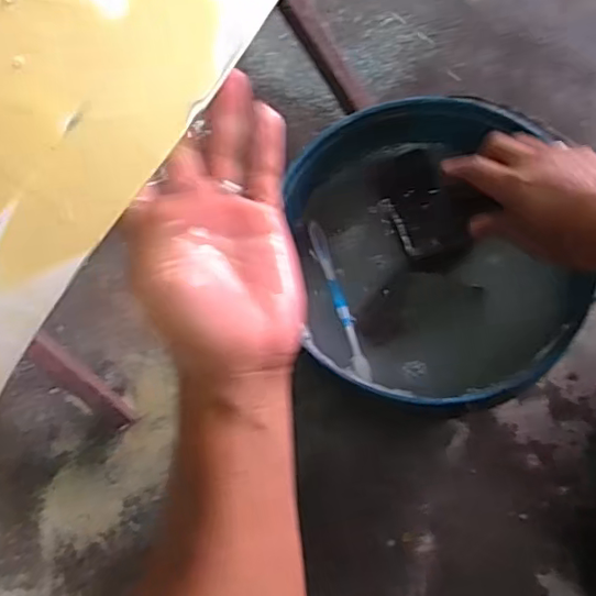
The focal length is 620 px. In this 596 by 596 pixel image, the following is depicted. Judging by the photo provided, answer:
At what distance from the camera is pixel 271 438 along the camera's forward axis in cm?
34.0

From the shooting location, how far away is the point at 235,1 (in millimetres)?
270

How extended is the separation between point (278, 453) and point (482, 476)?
54.7 centimetres

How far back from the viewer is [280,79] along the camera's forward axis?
98.4cm

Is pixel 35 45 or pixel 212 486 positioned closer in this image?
pixel 35 45

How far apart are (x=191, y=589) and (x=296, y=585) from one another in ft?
0.20

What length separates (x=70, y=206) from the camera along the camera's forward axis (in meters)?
0.26

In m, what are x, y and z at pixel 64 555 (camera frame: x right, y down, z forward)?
(-0.303, 0.339, 0.834)

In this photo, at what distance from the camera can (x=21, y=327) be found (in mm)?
291

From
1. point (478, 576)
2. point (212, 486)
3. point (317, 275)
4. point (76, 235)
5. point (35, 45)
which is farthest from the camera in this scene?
point (478, 576)

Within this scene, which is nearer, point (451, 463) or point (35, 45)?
point (35, 45)

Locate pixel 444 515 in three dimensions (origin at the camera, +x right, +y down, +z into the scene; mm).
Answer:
(194, 284, 797)

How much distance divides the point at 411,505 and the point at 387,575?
0.09m

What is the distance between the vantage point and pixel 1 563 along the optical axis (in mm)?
835

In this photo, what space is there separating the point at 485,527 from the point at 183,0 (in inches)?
29.25

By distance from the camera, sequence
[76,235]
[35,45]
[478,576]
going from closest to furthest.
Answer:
[35,45], [76,235], [478,576]

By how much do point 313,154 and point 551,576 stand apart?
60.1 centimetres

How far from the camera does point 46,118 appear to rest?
0.23 m

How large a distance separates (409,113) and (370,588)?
57.6 cm

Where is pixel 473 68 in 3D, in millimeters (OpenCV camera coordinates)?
(277, -359, 957)

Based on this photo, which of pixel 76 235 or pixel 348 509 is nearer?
pixel 76 235

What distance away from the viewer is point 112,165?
0.865 ft

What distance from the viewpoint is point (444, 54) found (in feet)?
3.25
